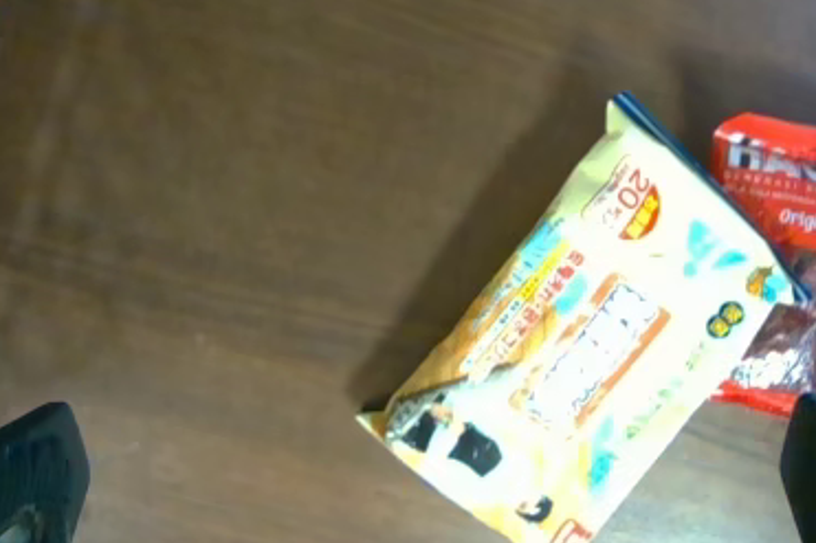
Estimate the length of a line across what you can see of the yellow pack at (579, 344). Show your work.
Real size ≈ 20.0 cm
Opposite edges: (442, 494), (721, 191)
Size in pixels = √((721 - 442)² + (494 - 191)²) = 412 px
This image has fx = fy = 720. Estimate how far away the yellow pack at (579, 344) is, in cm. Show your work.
Distance from the camera = focal length × real size / size in pixels = 720 × 20.0 / 412 = 35.0 cm
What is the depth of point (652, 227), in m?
0.34
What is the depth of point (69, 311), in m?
0.36
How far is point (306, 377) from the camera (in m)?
0.37
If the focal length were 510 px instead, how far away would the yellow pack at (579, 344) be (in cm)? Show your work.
Distance from the camera = focal length × real size / size in pixels = 510 × 20.0 / 412 = 24.8 cm
